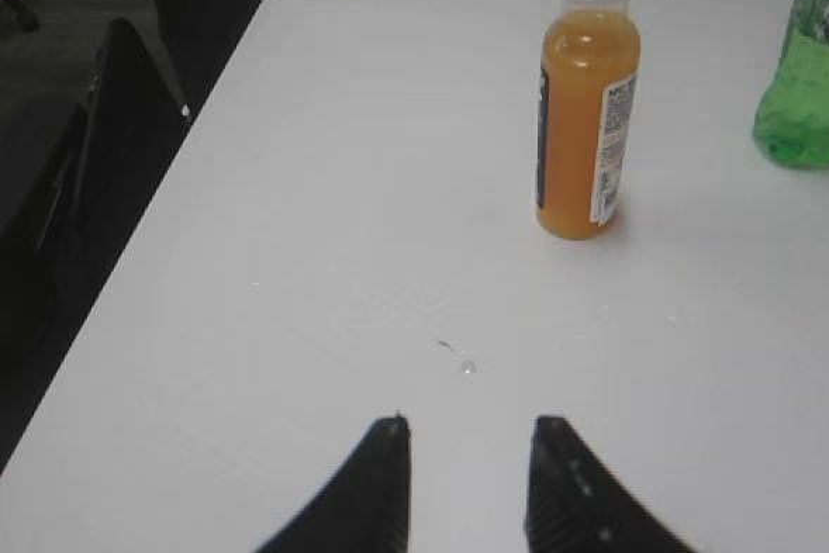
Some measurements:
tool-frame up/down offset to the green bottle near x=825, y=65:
up by 0.050 metres
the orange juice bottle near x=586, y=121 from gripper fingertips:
0.285 metres
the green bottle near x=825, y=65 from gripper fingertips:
0.399 metres
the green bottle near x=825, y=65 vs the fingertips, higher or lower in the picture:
higher
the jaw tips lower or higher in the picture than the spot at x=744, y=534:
higher
